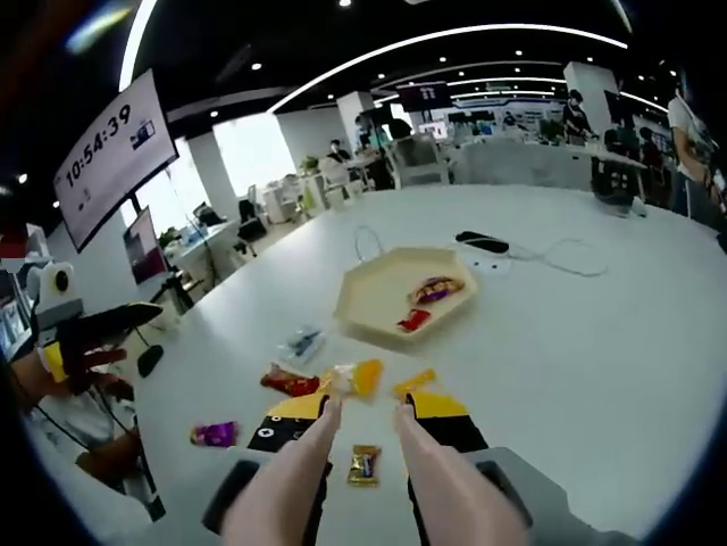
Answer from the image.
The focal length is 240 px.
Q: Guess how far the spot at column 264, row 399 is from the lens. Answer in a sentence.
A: The estimated depth of the spot at column 264, row 399 from the camera is 0.265 m.
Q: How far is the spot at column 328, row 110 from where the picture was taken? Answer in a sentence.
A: The distance from the camera to the spot at column 328, row 110 is 5.372 m.
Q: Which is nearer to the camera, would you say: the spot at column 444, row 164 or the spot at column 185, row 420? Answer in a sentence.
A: Measured from the camera, the closer of the spot at column 444, row 164 and the spot at column 185, row 420 is the spot at column 185, row 420.
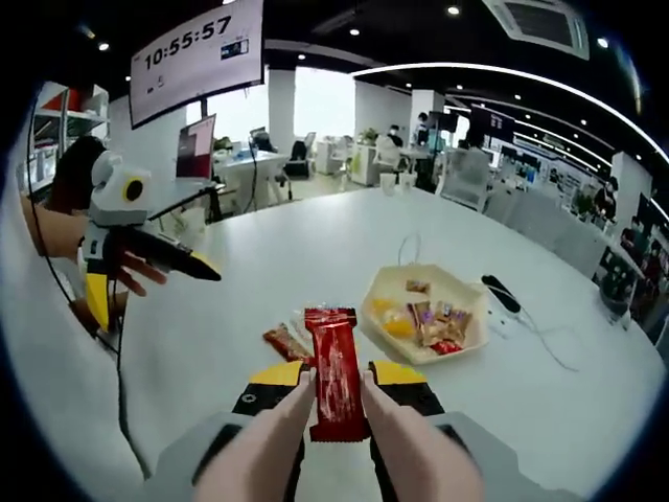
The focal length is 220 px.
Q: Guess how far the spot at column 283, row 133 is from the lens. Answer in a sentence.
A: The estimated depth of the spot at column 283, row 133 from the camera is 3.965 m.
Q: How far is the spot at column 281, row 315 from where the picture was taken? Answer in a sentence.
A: The distance from the camera to the spot at column 281, row 315 is 0.278 m.
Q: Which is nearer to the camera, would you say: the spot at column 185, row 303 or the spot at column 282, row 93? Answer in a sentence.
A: Measured from the camera, the closer of the spot at column 185, row 303 and the spot at column 282, row 93 is the spot at column 185, row 303.
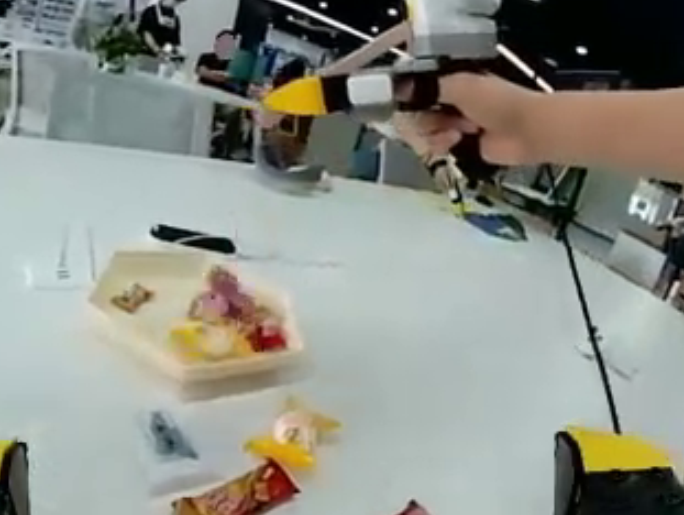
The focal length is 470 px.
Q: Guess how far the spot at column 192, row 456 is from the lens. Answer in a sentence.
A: The estimated depth of the spot at column 192, row 456 from the camera is 0.277 m.
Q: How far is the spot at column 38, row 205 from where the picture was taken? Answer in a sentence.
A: The distance from the camera to the spot at column 38, row 205 is 0.543 m.
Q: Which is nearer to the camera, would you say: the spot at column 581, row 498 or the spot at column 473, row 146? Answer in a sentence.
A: Measured from the camera, the closer of the spot at column 581, row 498 and the spot at column 473, row 146 is the spot at column 581, row 498.
